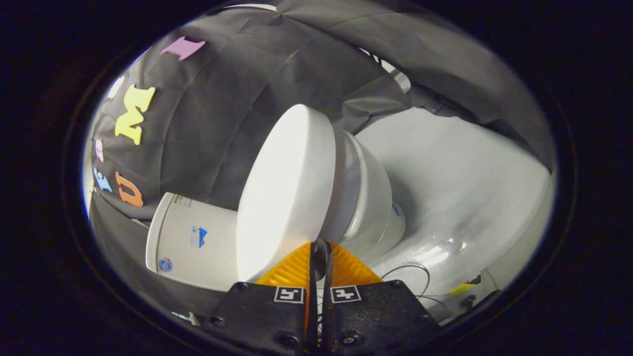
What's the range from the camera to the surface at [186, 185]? 79.0 cm
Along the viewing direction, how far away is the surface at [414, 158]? 54.1 cm
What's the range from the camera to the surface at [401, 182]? 54.4 cm
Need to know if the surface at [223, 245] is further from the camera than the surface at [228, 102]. no
